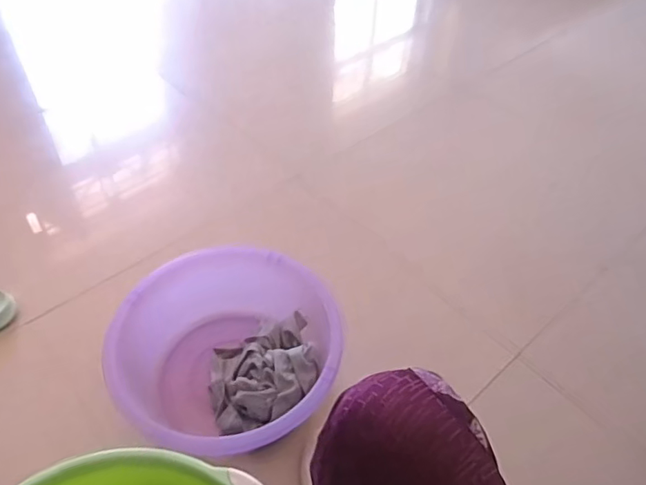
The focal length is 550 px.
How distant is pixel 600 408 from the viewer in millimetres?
904

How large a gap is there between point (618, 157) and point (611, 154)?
2.68 inches

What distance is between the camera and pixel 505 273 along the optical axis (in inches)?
40.57

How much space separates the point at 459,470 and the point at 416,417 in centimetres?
4.5

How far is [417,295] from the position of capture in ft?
3.38

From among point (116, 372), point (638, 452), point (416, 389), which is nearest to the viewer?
point (416, 389)

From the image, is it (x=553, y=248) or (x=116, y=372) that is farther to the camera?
(x=553, y=248)

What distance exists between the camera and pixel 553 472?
3.049 feet

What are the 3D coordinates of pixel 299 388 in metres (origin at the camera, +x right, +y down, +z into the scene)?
(-0.034, 0.210, 0.789)

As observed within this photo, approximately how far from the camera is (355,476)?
1.307ft

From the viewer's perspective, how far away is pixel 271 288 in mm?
897

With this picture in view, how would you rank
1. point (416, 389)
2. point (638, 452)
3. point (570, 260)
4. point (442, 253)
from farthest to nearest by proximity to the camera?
point (442, 253)
point (570, 260)
point (638, 452)
point (416, 389)

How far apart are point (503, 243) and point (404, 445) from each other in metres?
0.76

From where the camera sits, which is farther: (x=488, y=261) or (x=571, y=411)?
(x=488, y=261)

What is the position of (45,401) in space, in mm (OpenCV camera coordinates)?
(-426, 244, 841)

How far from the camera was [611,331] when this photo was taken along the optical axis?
93.5 centimetres

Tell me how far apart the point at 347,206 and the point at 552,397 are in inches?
21.75

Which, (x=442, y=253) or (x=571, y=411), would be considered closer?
(x=571, y=411)

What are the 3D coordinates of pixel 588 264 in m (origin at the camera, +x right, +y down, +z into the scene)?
(0.466, 0.038, 0.964)

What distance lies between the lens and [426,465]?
1.233 feet

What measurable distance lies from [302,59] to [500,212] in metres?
1.99

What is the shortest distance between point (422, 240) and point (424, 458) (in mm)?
774

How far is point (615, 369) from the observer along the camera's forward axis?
0.92 m
